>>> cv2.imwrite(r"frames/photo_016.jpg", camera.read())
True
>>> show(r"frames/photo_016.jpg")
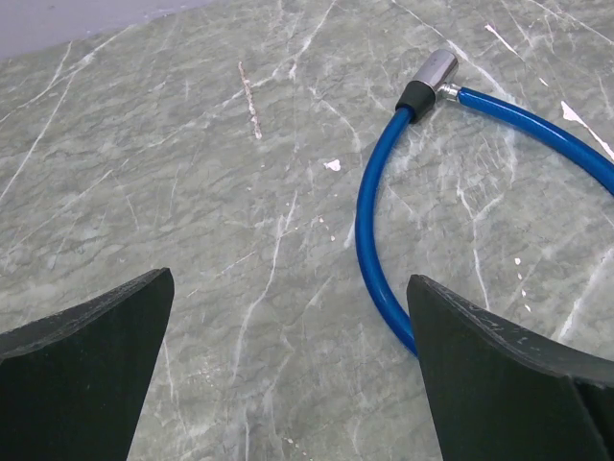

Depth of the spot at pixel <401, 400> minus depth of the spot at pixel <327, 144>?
about -10.4 cm

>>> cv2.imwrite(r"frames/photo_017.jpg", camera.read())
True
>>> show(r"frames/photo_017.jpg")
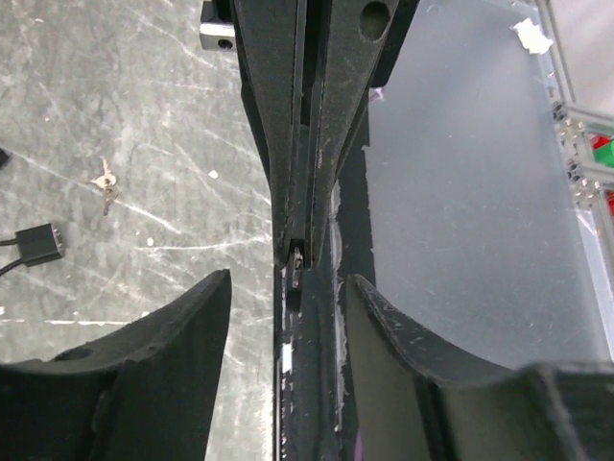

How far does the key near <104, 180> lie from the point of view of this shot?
about 43.7 cm

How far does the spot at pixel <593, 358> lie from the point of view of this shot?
about 58.7 cm

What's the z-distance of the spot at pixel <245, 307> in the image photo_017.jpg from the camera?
about 44.5 cm

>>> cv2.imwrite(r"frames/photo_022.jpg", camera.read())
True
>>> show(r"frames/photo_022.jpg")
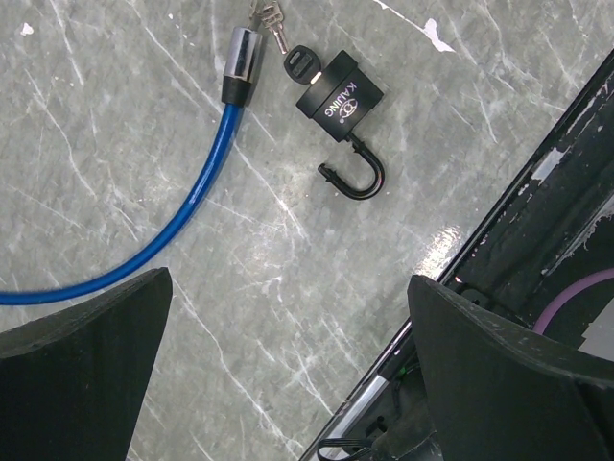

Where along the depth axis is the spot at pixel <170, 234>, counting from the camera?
about 37.9 cm

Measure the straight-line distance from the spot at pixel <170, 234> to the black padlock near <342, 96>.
about 19.5 cm

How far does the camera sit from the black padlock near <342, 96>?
about 32.6 cm

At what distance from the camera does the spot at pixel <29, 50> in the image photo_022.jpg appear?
about 37.4 cm

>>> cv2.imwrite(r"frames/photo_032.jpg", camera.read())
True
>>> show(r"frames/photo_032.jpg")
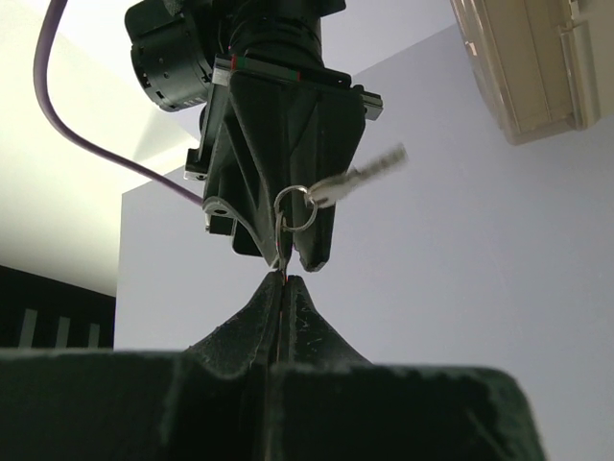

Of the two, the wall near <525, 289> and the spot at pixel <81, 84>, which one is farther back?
the spot at pixel <81, 84>

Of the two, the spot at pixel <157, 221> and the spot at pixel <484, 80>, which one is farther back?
the spot at pixel <157, 221>

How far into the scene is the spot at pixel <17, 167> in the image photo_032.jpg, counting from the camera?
about 109.2 cm

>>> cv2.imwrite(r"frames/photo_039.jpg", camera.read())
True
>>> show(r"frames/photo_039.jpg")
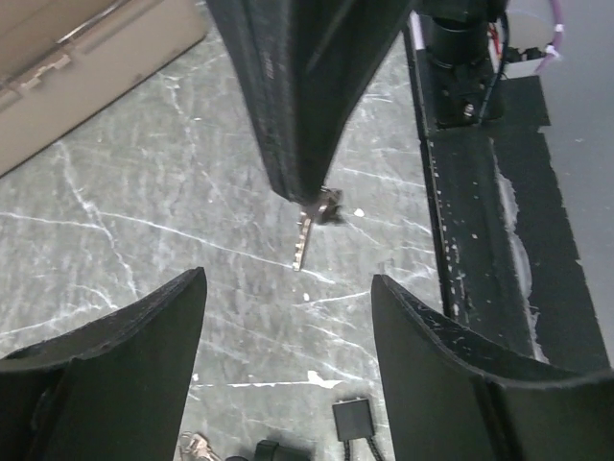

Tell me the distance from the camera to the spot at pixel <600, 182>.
about 39.8 cm

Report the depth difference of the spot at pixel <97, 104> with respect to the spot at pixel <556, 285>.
about 21.6 cm

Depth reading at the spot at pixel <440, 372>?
about 7.3 cm

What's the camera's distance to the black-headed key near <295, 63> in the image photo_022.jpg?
about 33.4 cm

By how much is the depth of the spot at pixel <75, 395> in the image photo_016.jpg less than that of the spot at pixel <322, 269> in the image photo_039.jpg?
35.1 cm

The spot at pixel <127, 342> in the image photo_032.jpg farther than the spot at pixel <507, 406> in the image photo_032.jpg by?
about 105.7 cm

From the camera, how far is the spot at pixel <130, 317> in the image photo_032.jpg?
about 110.6 cm

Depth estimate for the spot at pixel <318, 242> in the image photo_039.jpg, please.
about 45.0 cm

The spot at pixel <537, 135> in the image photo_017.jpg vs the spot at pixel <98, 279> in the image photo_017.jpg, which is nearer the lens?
the spot at pixel <98, 279> in the image photo_017.jpg

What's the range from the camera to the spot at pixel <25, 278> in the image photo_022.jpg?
about 41.3 cm

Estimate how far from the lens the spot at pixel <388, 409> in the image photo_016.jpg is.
about 20.8 cm

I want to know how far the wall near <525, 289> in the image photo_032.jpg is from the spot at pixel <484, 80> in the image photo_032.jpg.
about 34.9 cm

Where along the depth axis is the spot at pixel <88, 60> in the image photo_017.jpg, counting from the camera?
about 47.6 cm

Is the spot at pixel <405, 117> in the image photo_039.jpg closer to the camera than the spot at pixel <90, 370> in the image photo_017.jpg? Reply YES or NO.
NO

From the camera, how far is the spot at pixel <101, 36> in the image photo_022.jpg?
about 36.5 cm

